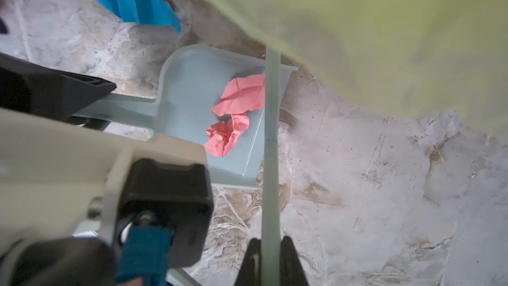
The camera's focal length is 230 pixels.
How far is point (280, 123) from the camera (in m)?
0.238
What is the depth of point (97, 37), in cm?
20.0
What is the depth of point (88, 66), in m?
0.206
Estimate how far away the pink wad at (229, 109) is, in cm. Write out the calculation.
Actual size ≈ 3.4 cm
Opposite edges: (219, 101), (249, 123)
Size in the image = √((249 - 219)² + (123 - 101)²) = 37 px
Depth = focal length · actual size / size in the image = 230 · 3.4 / 37 = 21.1 cm
